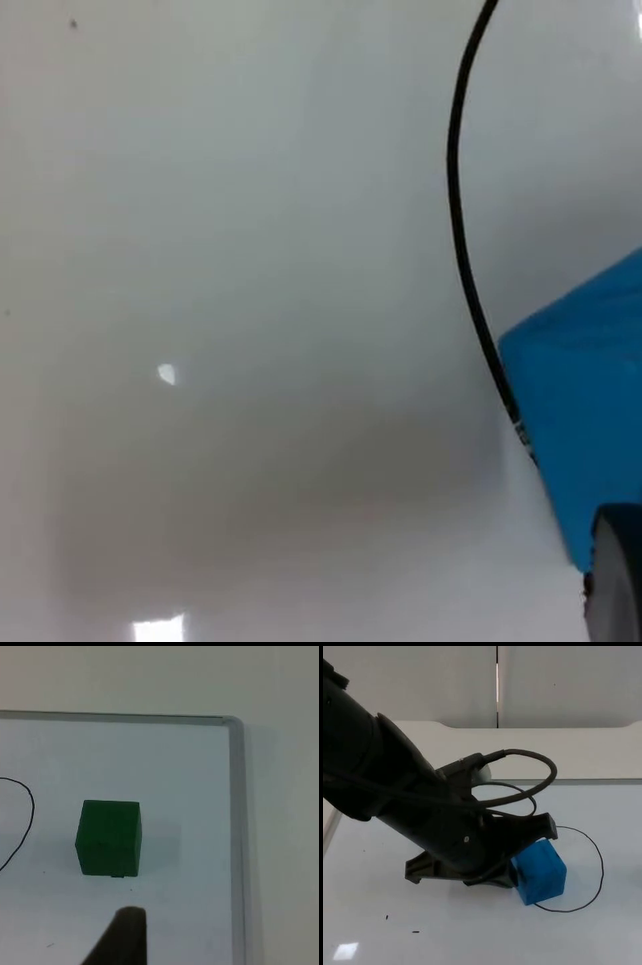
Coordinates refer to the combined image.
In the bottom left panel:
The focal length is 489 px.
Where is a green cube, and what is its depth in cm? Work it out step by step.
Location: (110, 836)
Edge pixels: (106, 876), (110, 800)
Apparent size = √((110 − 106)² + (876 − 800)²) = 76 px
Actual size ≈ 6.7 cm
Depth = focal length × actual size / apparent size = 489 × 6.7 / 76 = 43.1 cm
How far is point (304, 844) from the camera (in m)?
0.459
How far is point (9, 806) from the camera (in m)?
0.497
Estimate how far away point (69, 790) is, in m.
0.509
